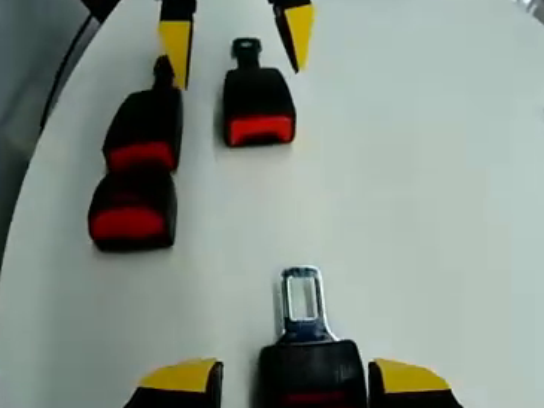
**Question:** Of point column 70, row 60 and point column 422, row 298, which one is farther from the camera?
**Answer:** Point column 70, row 60 is farther.

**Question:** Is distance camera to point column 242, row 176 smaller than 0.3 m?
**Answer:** Yes

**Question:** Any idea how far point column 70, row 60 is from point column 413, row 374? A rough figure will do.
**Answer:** They're about 0.42 m apart.

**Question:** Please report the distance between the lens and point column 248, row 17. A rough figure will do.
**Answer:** 0.35 m, roughly.

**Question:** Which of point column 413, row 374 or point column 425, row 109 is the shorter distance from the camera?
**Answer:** Point column 413, row 374, it seems.

